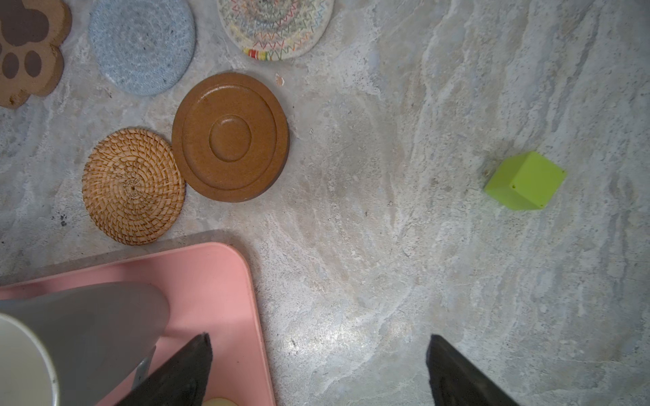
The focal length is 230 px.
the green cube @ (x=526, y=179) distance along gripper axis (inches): 3.9
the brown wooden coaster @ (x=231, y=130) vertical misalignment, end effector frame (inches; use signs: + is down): -2.3
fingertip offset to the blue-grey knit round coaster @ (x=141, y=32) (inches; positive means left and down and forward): 6.8, -5.4, 8.3
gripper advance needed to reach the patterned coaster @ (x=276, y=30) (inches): 7.5
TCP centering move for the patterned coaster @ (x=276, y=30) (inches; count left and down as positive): 1.5, -5.3
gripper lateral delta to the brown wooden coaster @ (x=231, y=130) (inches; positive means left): 3.1
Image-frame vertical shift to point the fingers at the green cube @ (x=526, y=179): up
